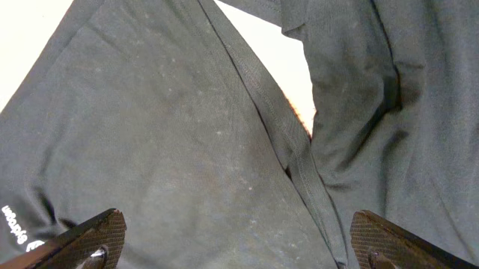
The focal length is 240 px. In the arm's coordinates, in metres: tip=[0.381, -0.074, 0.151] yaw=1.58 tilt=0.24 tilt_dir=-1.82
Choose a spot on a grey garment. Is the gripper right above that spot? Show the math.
Grey garment: pixel (152, 131)
Spot straight below the gripper: (275, 113)
Offset right in the image ≈ -0.140 m
Offset up in the image ≈ -0.032 m
Image right, in the arm's axes = (cos(yaw), sin(yaw)) = (cos(1.58), sin(1.58)) = (-0.009, 1.000)
Image up, in the arm's axes = (-sin(yaw), cos(yaw)) = (-1.000, -0.009)
Move = offset right × image right + offset up × image up = -0.140 × (-0.009, 1.000) + (-0.032) × (-1.000, -0.009) = (0.033, -0.140) m
New position = tip + move = (0.381, -0.074) + (0.033, -0.140) = (0.414, -0.214) m
Distance to move = √(0.033² + (-0.140)²) = 0.144 m
Lined up (within 0.02 m)? 0.144 ≥ 0.02, so no
